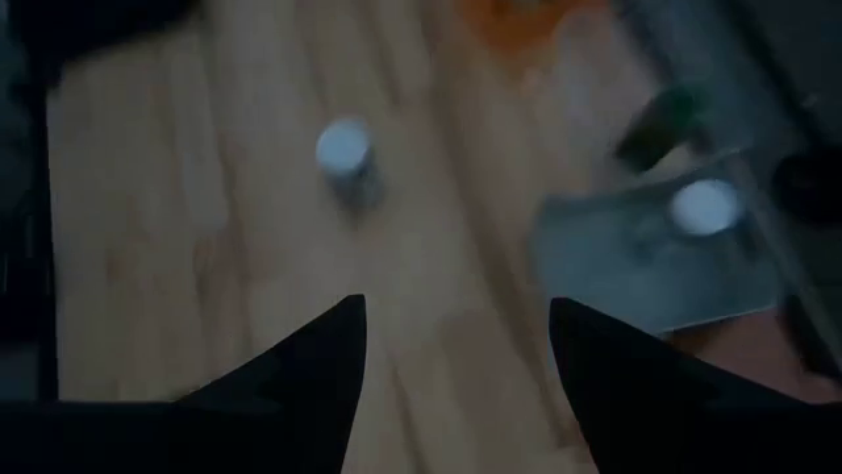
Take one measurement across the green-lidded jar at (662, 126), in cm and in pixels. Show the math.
Actual size ≈ 4.5 cm
Opposite edges: (645, 109), (679, 143)
Size in pixels = √((679 - 645)² + (143 - 109)²) = 48 px
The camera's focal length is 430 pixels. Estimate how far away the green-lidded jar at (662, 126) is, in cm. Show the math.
Distance from the camera = focal length × actual size / size in pixels = 430 × 4.5 / 48 = 40.3 cm
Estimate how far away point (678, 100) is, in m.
0.38
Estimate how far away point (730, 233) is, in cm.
39.9
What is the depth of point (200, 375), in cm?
43.0
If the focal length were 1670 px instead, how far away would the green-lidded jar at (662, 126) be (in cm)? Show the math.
Distance from the camera = focal length × actual size / size in pixels = 1670 × 4.5 / 48 = 156.6 cm
